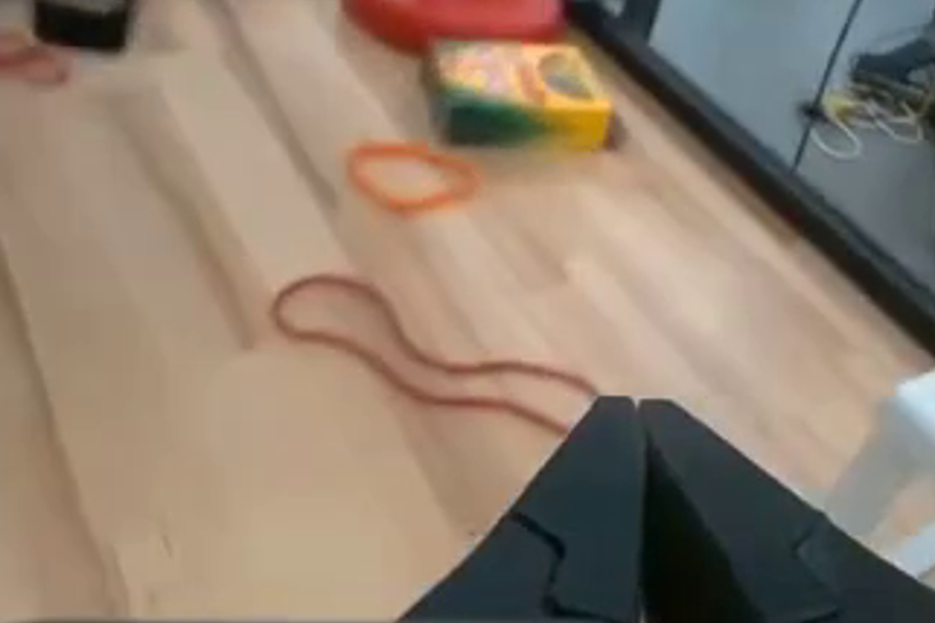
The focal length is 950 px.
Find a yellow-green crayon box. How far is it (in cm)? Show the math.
Location: (519, 91)
Endpoints: (431, 90), (611, 99)
Apparent span = √((611 - 431)² + (99 - 90)²) = 180 px
Physical span ≈ 10.3 cm
Depth = focal length × physical span / apparent span = 950 × 10.3 / 180 = 54.4 cm
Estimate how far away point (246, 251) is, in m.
0.422
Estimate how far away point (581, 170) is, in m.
0.536
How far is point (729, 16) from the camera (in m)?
2.928
